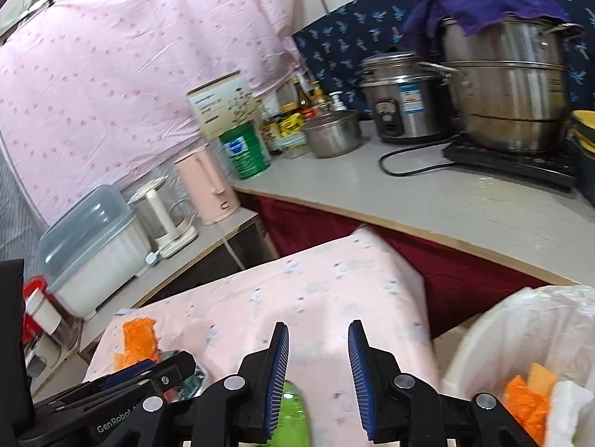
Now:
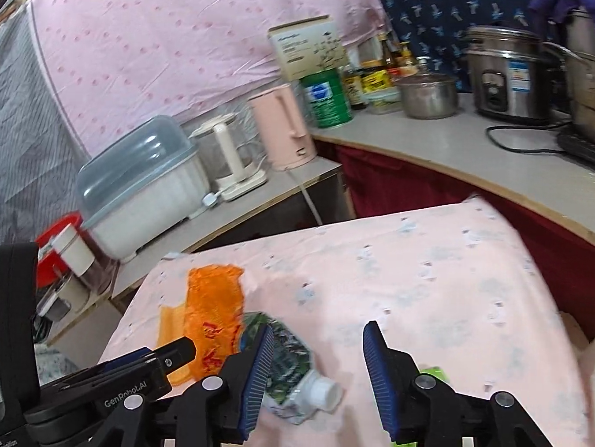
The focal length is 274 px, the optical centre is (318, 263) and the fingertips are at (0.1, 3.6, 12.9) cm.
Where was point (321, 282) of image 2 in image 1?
[223, 323]
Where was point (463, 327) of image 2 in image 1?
[322, 349]
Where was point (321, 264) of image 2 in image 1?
[224, 308]
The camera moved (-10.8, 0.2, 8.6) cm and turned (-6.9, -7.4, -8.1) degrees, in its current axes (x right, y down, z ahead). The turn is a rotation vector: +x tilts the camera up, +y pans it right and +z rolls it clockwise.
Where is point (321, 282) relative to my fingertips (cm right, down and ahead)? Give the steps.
Match in image 1: (223, 323)
Lens distortion: too large to triangulate
Depth by eye ≈ 34.1 cm
Right of the camera = (x - centre x) · depth / focal length = (321 - 318) · 34.1 / 274 = 0.4 cm
Down from the camera = (y - centre y) · depth / focal length = (282 - 263) · 34.1 / 274 = 2.4 cm
From the fingertips = (right, down, depth) - fingertips = (0.4, 2.4, 34.1) - (0.1, 3.6, 12.9) = (0.3, -1.2, 21.2) cm
Between the fingers? no
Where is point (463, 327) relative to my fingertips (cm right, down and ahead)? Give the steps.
Match in image 1: (322, 349)
Lens distortion: too large to triangulate
Depth by eye ≈ 23.2 cm
Right of the camera ≈ 14.0 cm
Down from the camera ≈ 6.2 cm
From the fingertips = (right, down, depth) - fingertips = (14.0, 6.2, 23.2) - (0.1, 3.6, 12.9) = (13.9, 2.6, 10.3) cm
Between the fingers? no
